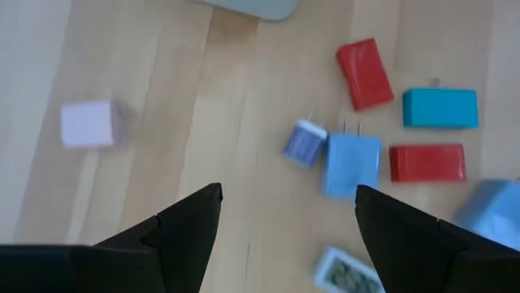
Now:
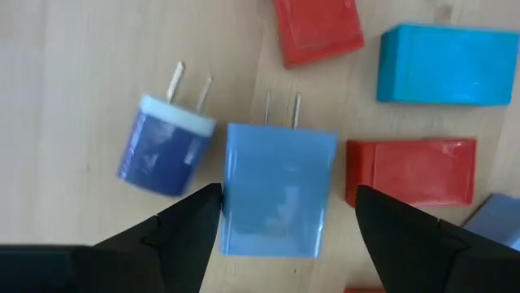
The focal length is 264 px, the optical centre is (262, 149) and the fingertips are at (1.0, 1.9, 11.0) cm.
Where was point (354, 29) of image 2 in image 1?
[388, 91]
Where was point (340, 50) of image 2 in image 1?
[381, 101]
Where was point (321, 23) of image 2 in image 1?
[371, 88]
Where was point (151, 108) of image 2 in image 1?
[302, 124]
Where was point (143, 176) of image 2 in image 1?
[299, 155]
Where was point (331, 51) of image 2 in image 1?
[377, 102]
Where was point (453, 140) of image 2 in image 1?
[449, 145]
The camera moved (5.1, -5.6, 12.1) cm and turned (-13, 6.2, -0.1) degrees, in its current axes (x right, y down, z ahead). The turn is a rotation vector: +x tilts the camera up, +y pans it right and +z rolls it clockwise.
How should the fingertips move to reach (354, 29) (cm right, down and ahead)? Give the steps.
In image 1: (388, 91)
Lens distortion: small
Corrected for the turn = (388, 91) rotated by (13, -6.2, 0.1) degrees = (363, 28)
Disparity in x = 363 - 354 = 9 px, too small to triangulate
Estimated depth ≈ 11.5 cm
Right of the camera = (x - centre x) · depth / focal length = (354 - 262) · 11.5 / 264 = 4.0 cm
Down from the camera = (y - centre y) · depth / focal length = (29 - 149) · 11.5 / 264 = -5.2 cm
Offset = (right, down, depth) - fingertips = (4.0, -5.2, 11.5) - (1.0, 1.9, 11.0) = (3.0, -7.1, 0.5) cm
If I closed now, would that point be between the fingertips? no
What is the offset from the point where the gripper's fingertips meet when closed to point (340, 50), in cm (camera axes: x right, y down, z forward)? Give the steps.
In image 1: (381, 101)
Lens distortion: small, but there's too little parallax to triangulate reliably
Estimated depth ≈ 11.6 cm
Right of the camera = (x - centre x) · depth / focal length = (340 - 262) · 11.6 / 264 = 3.4 cm
Down from the camera = (y - centre y) · depth / focal length = (50 - 149) · 11.6 / 264 = -4.3 cm
Offset = (right, down, depth) - fingertips = (3.4, -4.3, 11.6) - (1.0, 1.9, 11.0) = (2.4, -6.2, 0.6) cm
If I closed now, would that point be between the fingertips? no
